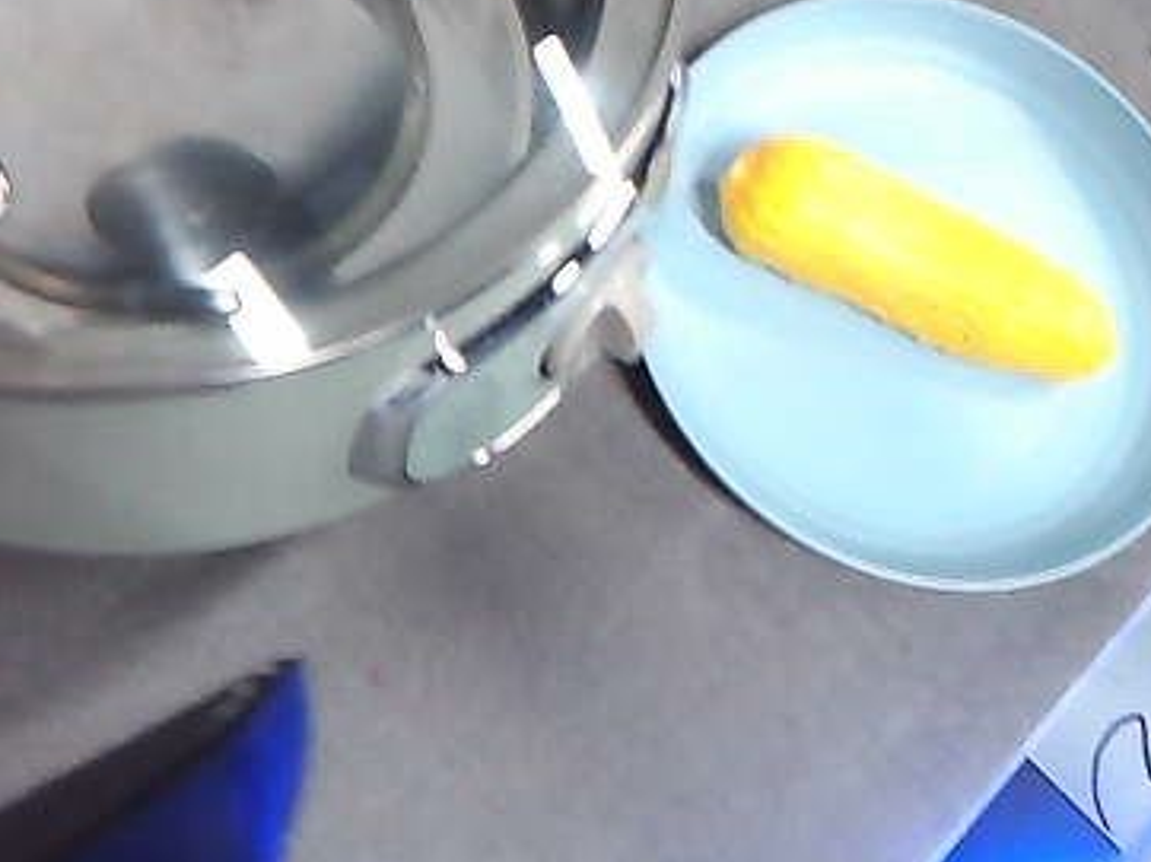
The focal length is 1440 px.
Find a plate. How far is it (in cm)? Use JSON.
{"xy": [825, 456], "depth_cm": 43.2}
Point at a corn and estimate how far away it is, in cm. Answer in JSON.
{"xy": [917, 259], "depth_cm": 42.8}
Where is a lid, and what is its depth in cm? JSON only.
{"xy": [224, 62], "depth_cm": 38.1}
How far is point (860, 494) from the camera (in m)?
0.43
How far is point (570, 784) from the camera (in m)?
0.39
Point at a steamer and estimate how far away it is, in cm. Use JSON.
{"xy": [96, 456], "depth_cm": 28.1}
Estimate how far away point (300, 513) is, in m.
0.34
